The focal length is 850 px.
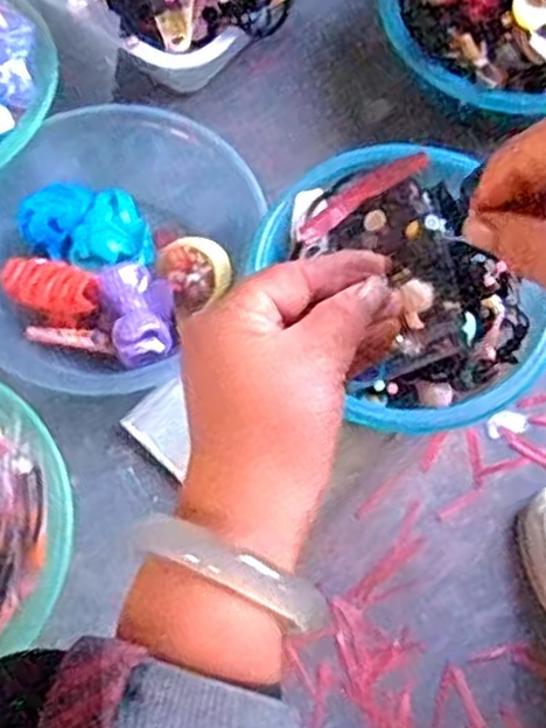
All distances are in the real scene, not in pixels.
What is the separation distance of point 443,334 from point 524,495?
276 millimetres

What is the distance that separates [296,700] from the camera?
757 millimetres

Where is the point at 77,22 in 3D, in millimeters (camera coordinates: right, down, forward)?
(-165, -288, 709)

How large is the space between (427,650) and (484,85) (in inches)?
19.33

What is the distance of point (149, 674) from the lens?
0.28 m

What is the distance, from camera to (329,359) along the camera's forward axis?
31.3 cm

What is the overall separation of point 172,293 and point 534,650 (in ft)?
1.49

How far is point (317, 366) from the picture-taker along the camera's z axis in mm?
309

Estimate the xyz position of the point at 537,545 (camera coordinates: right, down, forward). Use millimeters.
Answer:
(239, 164, 782)

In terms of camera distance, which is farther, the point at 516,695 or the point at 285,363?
the point at 516,695

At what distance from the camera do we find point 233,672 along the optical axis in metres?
0.28

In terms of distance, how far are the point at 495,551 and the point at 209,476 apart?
579mm

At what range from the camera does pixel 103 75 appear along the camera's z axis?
28.45 inches

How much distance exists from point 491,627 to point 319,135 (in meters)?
0.47

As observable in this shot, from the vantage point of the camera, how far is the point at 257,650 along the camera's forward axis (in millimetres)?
284

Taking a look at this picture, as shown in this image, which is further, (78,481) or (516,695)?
(516,695)

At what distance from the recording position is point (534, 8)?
675 mm

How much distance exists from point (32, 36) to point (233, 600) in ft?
1.82

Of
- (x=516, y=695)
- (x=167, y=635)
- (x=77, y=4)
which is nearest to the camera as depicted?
(x=167, y=635)

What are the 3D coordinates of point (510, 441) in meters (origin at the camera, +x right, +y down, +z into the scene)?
(0.234, 0.076, 0.848)

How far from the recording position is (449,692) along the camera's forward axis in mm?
765

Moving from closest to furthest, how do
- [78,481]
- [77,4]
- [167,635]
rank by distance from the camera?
[167,635] → [78,481] → [77,4]

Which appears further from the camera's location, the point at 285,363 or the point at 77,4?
the point at 77,4
